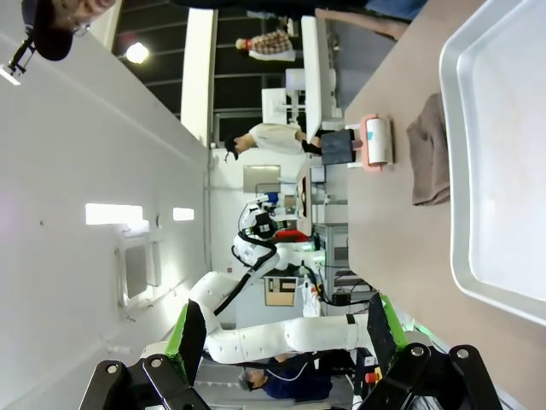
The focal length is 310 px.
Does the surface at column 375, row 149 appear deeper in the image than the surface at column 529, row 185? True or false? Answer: True.
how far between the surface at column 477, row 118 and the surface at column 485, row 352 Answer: It's about 349 mm.
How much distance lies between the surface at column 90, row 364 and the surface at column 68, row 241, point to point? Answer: Roughly 1038 mm in a straight line.
